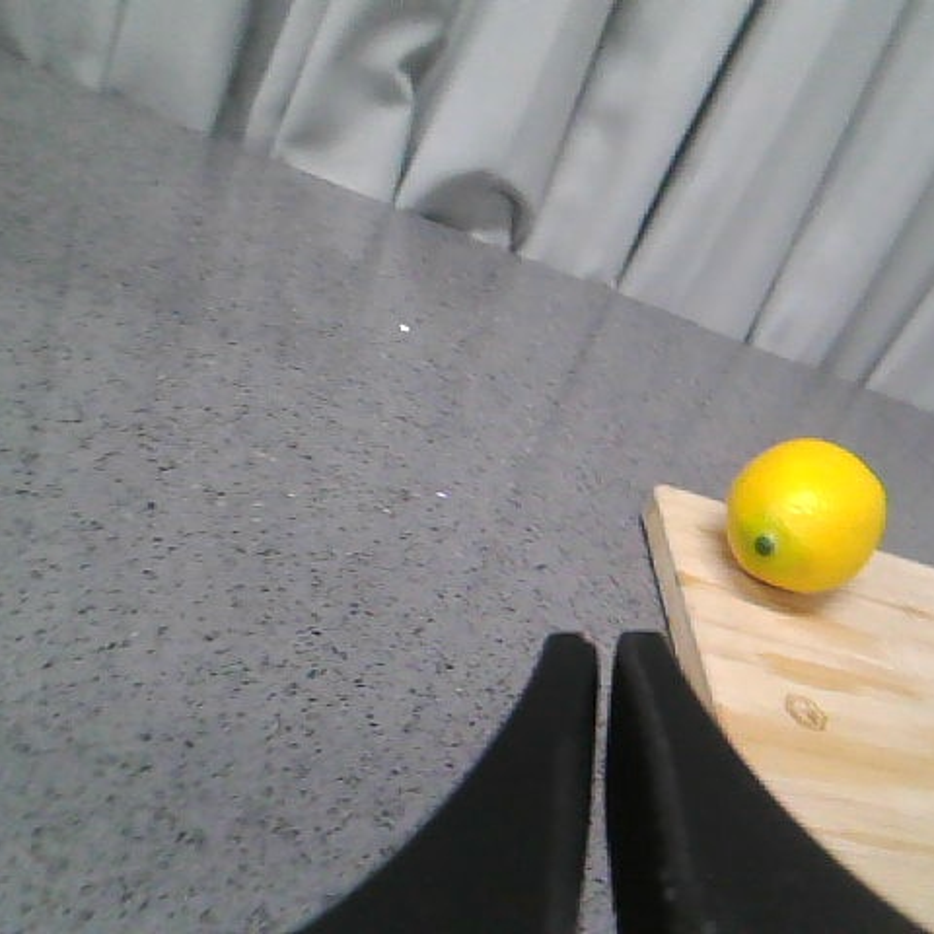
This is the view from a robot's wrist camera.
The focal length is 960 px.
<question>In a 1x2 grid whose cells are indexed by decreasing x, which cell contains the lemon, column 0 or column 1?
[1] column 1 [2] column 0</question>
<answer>2</answer>
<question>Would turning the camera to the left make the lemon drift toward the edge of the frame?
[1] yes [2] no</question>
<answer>1</answer>
